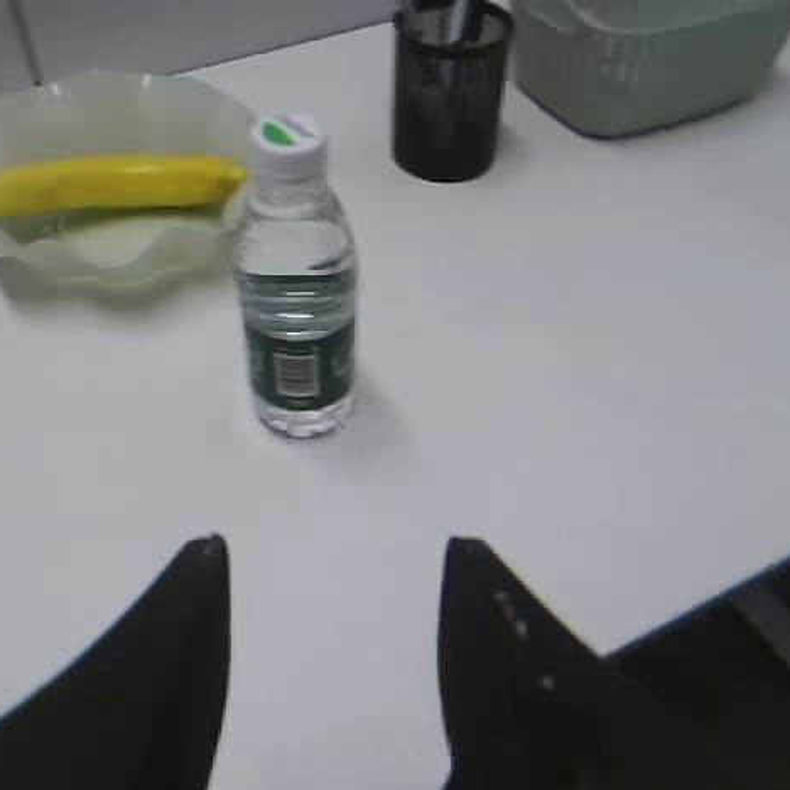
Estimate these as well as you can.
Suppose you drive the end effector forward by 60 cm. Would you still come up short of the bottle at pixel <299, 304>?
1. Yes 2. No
2
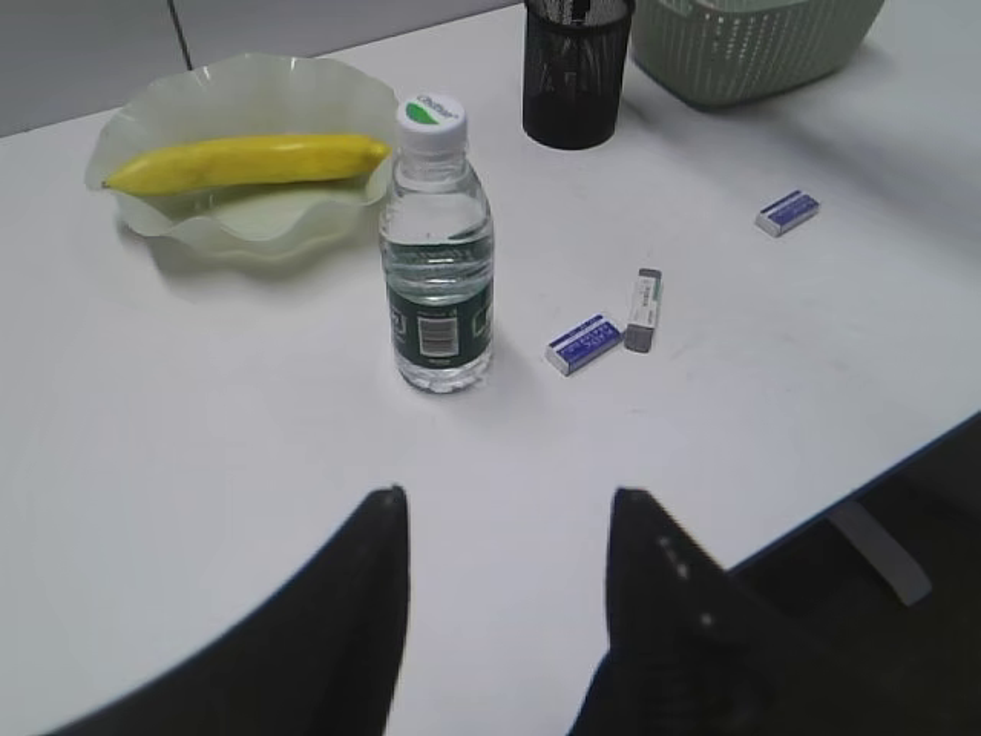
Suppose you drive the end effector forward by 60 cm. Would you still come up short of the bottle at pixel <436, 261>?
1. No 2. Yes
1
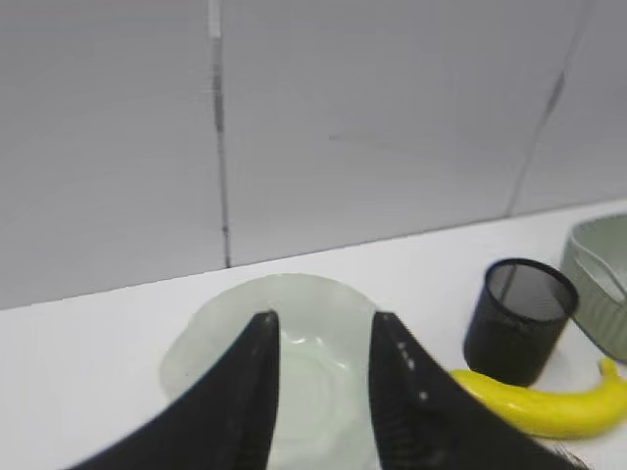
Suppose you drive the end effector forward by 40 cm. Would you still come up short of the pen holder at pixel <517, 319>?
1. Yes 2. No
2
